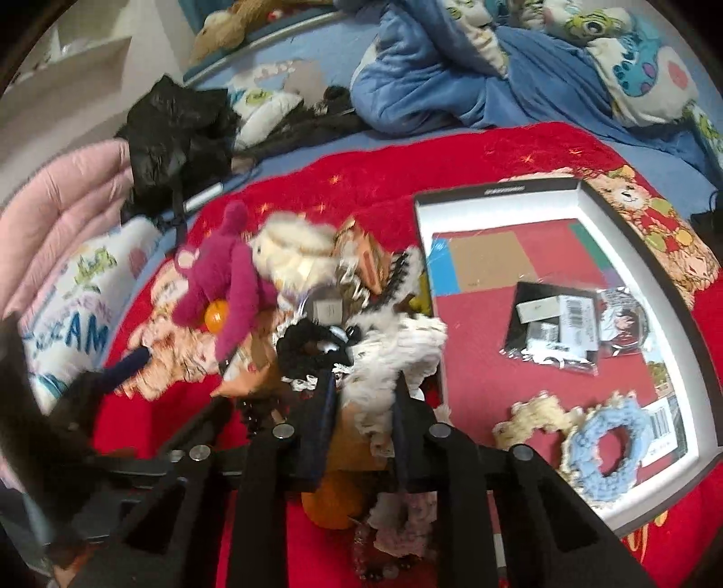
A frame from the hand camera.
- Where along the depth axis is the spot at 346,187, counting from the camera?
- 42.5 centimetres
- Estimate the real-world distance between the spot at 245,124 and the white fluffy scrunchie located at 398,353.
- 105.4 centimetres
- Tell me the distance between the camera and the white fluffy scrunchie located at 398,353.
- 11.8 centimetres
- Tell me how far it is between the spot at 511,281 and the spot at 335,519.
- 21.5 centimetres
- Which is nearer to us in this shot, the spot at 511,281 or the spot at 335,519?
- The spot at 335,519
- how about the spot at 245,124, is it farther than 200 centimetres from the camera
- No
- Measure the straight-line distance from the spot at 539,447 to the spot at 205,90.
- 136.0 centimetres
